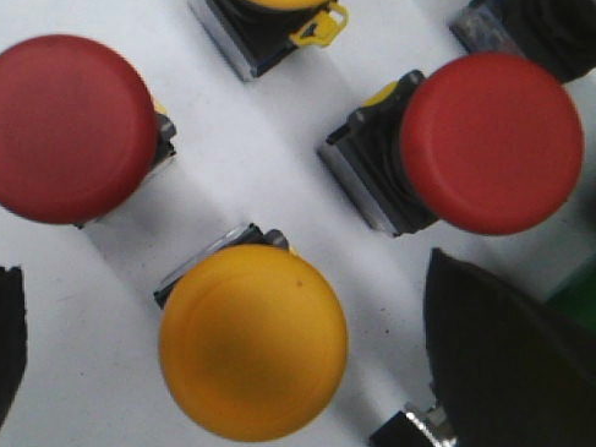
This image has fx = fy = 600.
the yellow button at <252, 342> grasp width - 1.5 inches.
